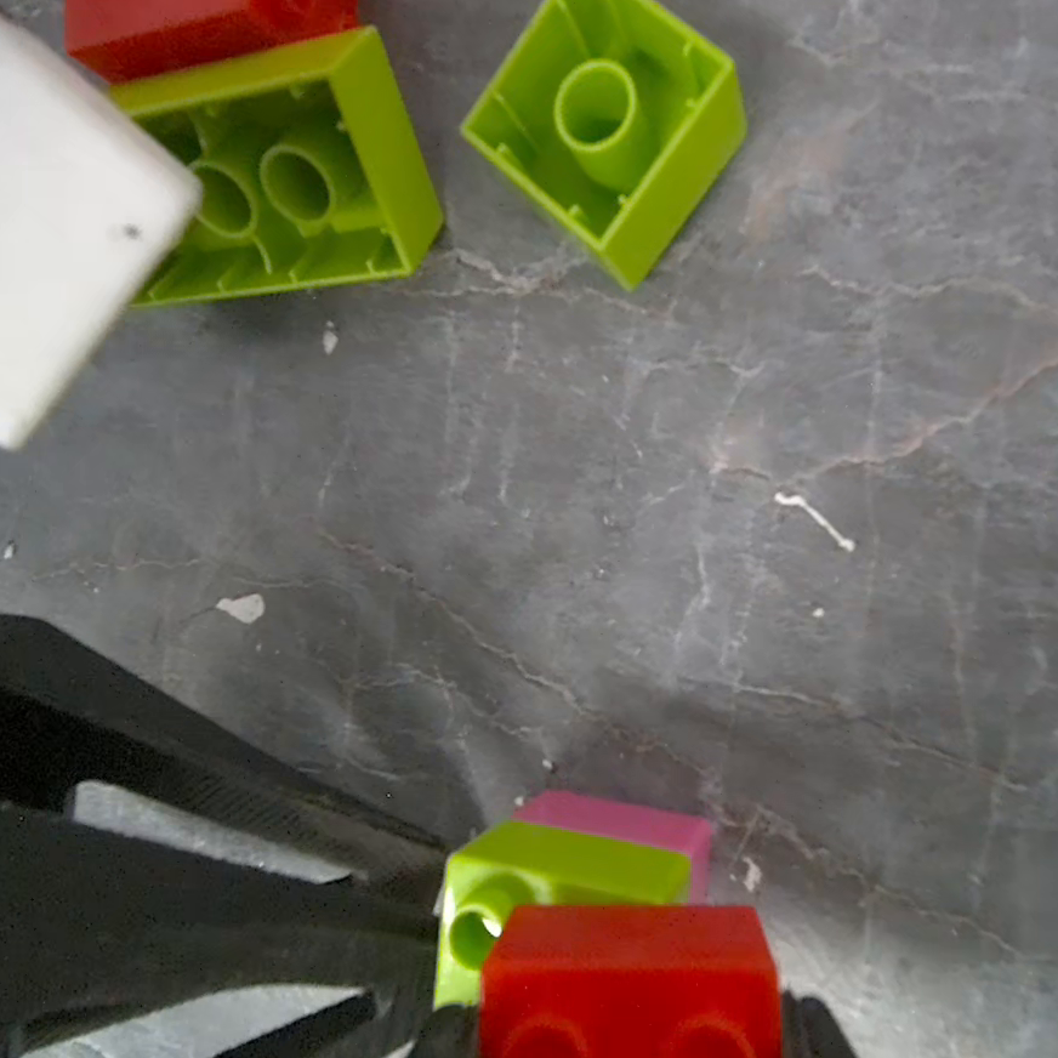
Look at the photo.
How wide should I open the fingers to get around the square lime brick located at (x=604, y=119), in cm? 4 cm
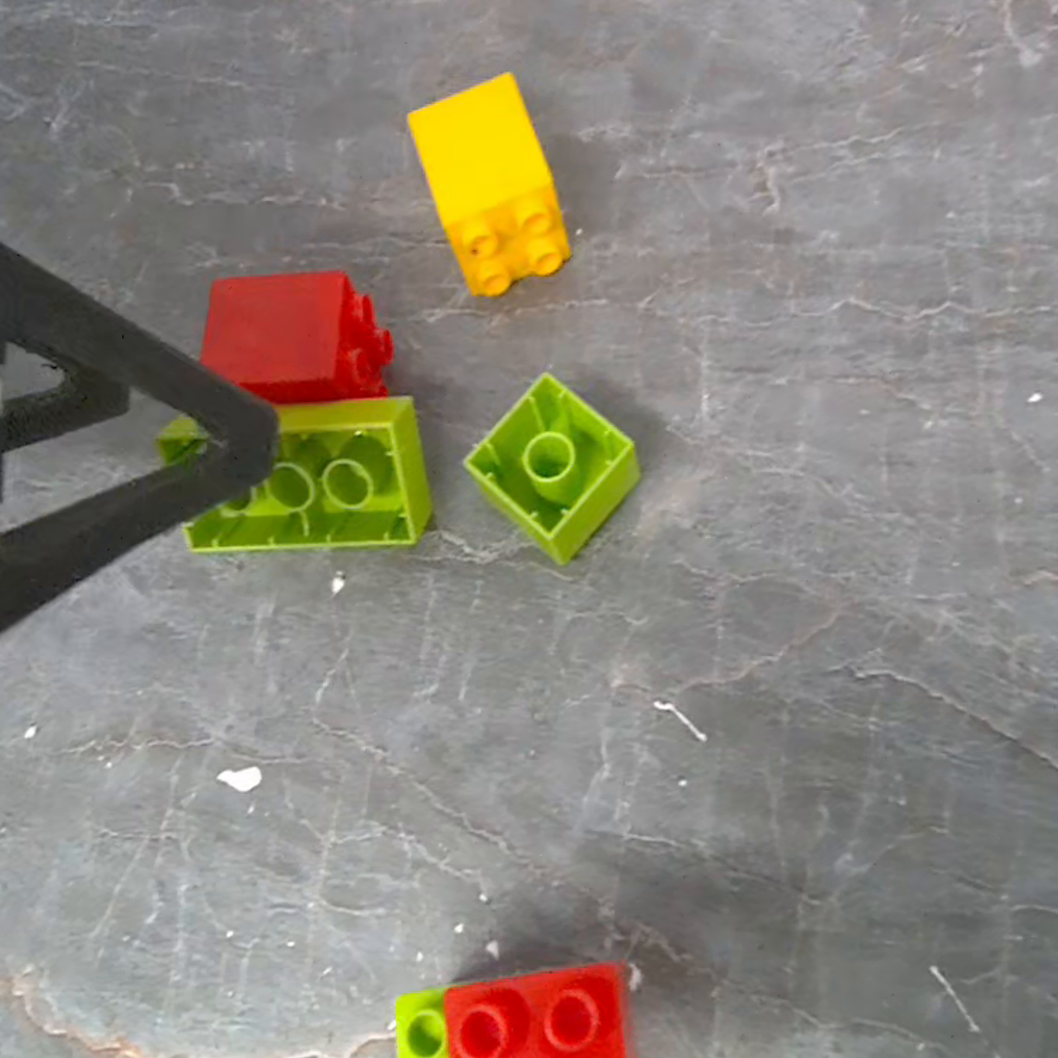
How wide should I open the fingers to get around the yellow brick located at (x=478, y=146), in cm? 3 cm
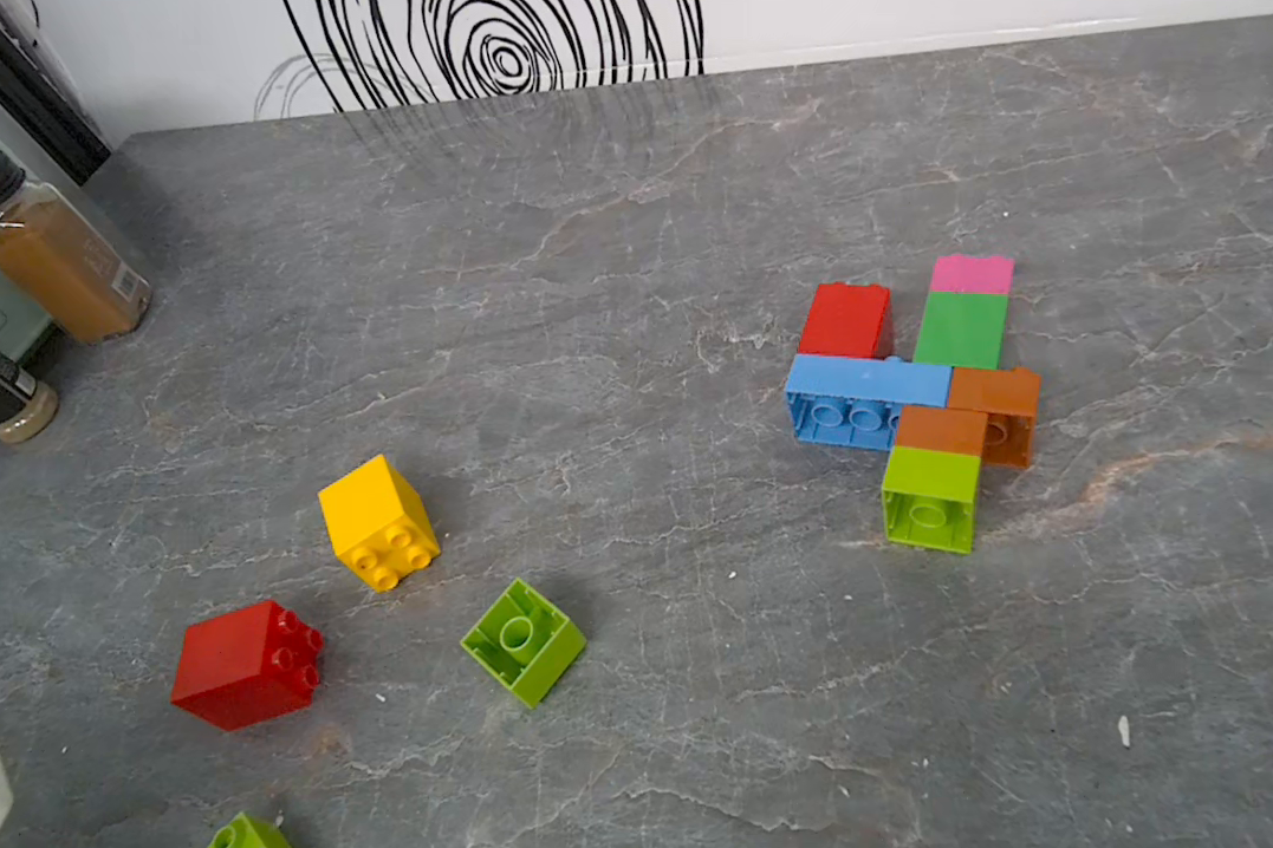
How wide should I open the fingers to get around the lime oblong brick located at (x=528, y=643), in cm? 4 cm
